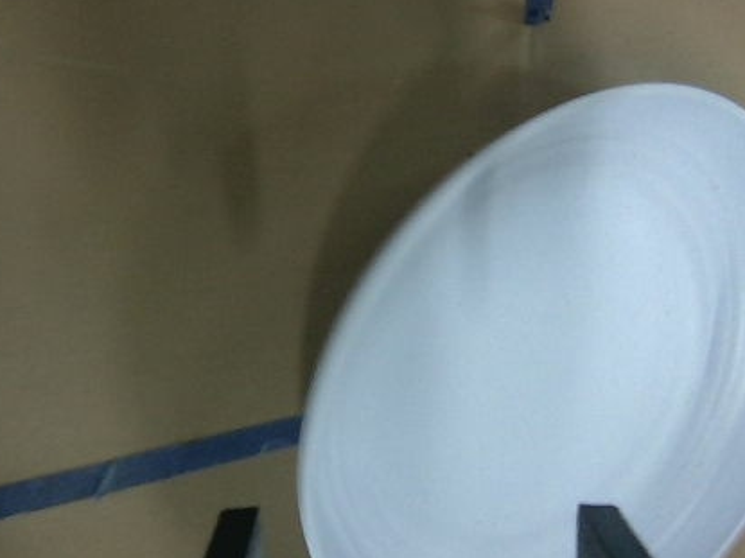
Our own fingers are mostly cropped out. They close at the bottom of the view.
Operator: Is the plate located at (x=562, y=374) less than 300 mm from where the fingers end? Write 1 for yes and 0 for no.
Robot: 1
